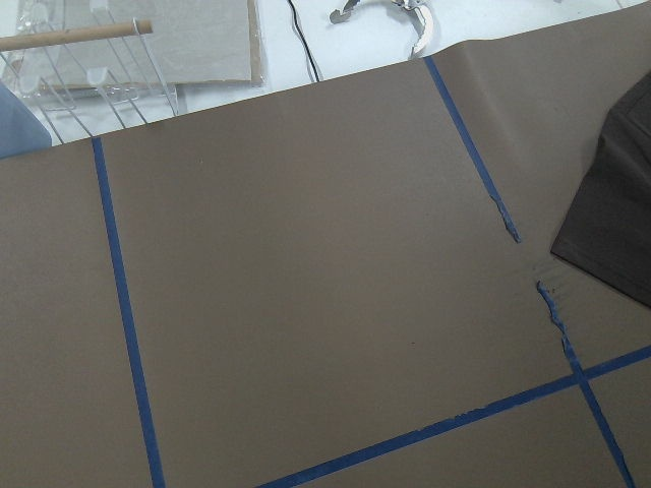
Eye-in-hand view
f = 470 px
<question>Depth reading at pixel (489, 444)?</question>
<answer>43.5 cm</answer>
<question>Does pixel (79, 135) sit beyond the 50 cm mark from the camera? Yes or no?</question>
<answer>yes</answer>
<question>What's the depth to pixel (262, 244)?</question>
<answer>49.2 cm</answer>
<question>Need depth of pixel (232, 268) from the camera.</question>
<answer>48.3 cm</answer>
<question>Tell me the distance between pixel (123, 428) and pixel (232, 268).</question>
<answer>17.6 cm</answer>
